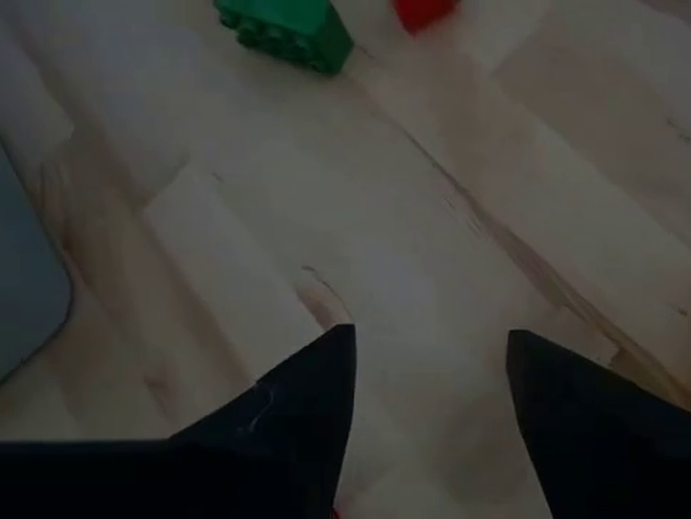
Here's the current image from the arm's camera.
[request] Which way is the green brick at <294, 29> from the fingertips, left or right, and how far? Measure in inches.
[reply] 2.2 in left
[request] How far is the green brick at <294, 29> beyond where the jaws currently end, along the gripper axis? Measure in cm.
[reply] 14.4 cm
